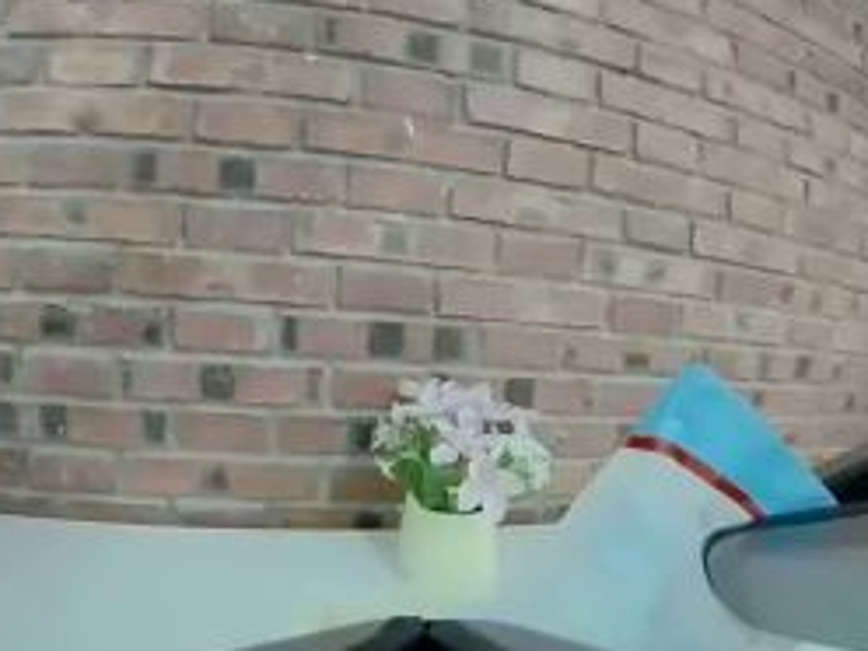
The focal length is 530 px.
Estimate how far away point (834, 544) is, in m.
0.095
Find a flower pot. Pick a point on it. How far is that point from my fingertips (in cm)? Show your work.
Where the fingertips would meet: pixel (446, 611), depth ≈ 11.0 cm
Flower pot: pixel (446, 554), depth ≈ 48.9 cm
Ahead = object depth - fingertip depth = 48.9 - 11.0 = 37.9 cm
Right of the fingertips ≈ 2.7 cm
Down from the fingertips ≈ 12.5 cm
Total distance = √(ahead² + right² + down²) = √(37.9² + 2.7² + 12.5²) = 40.0 cm
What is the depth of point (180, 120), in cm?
50.7
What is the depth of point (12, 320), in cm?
49.9
